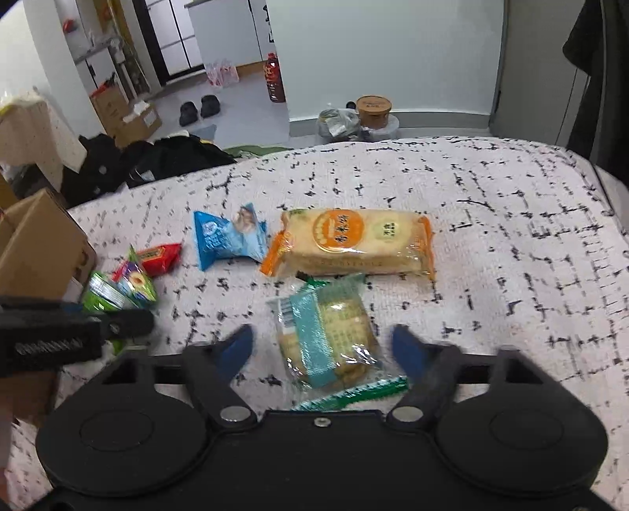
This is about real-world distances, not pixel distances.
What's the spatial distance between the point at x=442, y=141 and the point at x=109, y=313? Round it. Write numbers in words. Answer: Thirty-one centimetres.
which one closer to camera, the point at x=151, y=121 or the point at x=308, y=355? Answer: The point at x=308, y=355.
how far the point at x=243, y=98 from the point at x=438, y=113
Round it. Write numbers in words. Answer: One hundred twenty-one centimetres.
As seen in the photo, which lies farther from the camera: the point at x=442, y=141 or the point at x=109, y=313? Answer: The point at x=442, y=141.
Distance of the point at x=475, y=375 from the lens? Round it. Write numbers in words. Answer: Eight centimetres.
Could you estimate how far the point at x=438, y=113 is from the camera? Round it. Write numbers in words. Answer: One hundred ten centimetres.
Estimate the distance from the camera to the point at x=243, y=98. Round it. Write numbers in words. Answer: One hundred sixty-three centimetres.
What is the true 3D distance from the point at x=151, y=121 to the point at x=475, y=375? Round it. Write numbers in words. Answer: Two hundred five centimetres.
